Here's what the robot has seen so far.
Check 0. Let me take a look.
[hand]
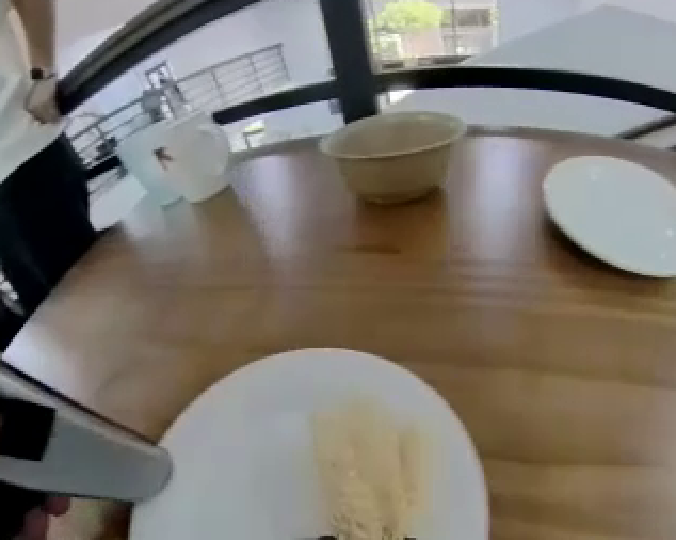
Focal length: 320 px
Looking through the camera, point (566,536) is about 6.9 cm away.
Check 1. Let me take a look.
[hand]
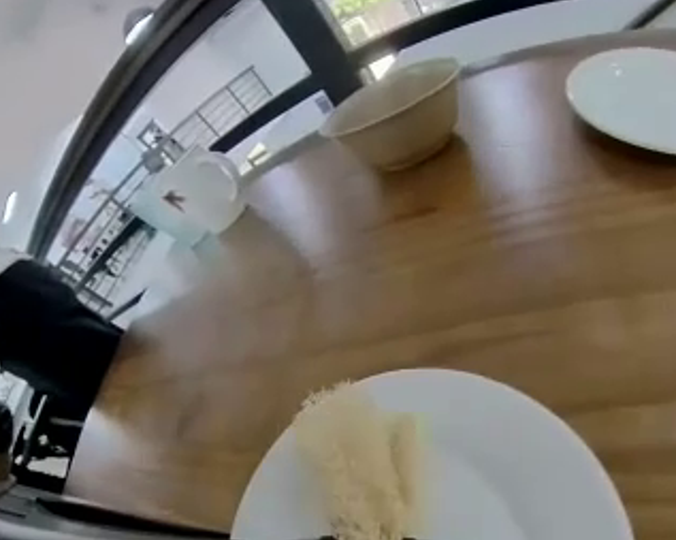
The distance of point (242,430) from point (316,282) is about 10.2 cm.
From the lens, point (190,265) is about 40.6 cm away.
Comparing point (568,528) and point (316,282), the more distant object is point (316,282).
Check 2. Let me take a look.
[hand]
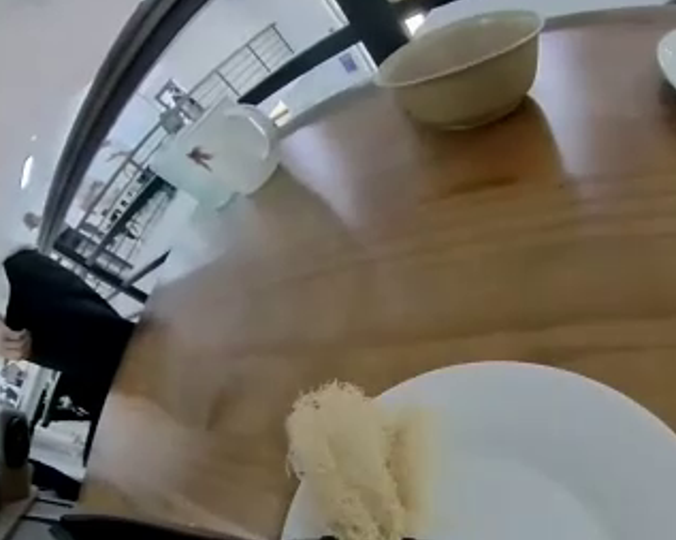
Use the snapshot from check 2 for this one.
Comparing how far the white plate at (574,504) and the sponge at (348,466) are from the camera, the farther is the sponge.
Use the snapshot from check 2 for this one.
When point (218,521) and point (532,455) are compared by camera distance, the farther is point (218,521).
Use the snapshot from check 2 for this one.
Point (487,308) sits 12.3 cm from the camera.
